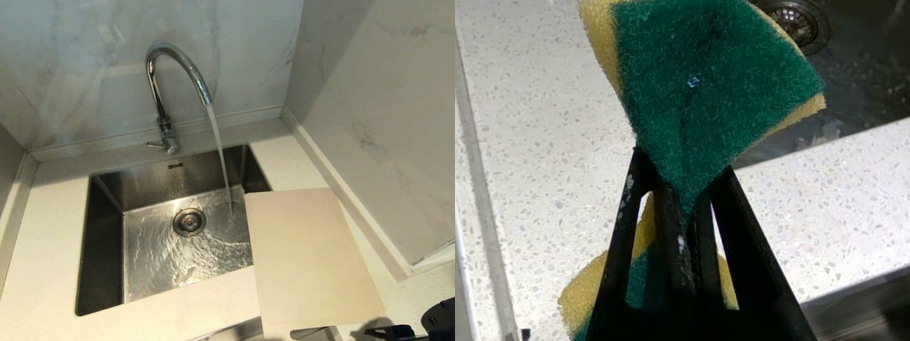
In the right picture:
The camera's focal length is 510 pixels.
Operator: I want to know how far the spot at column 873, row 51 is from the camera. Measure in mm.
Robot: 731 mm from the camera.
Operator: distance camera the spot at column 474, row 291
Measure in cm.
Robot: Close to 27.0 cm.
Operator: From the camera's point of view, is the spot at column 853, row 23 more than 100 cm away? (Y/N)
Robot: N.
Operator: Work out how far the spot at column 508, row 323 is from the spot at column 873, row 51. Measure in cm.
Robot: Straight line: 62.9 cm.
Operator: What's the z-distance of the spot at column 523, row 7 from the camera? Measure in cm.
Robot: That's 38.8 cm.
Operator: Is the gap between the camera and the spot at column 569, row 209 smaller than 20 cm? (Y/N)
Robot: N.
